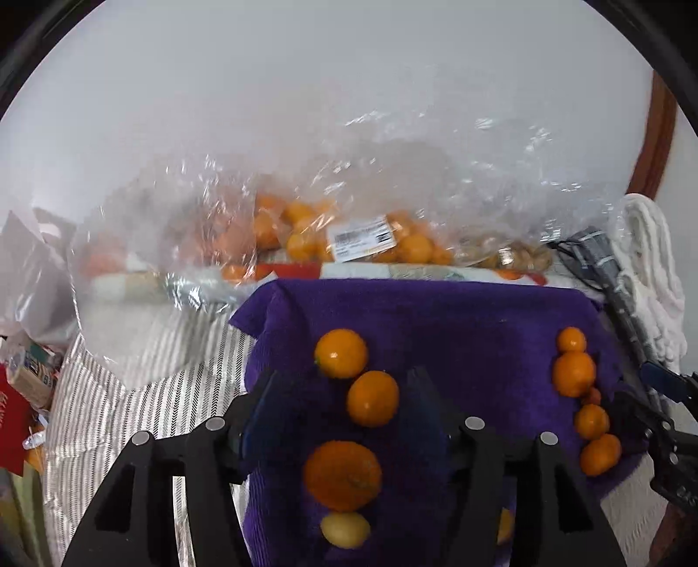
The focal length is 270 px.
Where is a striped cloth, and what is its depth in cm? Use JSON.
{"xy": [156, 411], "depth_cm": 15.1}
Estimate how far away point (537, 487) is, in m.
0.044
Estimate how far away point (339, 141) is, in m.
0.240
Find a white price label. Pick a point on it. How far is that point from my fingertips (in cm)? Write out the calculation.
Where the fingertips would meet: at (344, 372), depth ≈ 13.1 cm
White price label: at (361, 238), depth ≈ 24.3 cm
Forward = object depth − fingertip depth = 24.3 − 13.1 = 11.2 cm
Right of the fingertips ≈ 1.6 cm
Down from the fingertips ≈ -9.4 cm
Straight-line distance = √(forward² + right² + down²) = √(11.2² + 1.6² + (-9.4)²) = 14.7 cm
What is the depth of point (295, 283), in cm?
18.8
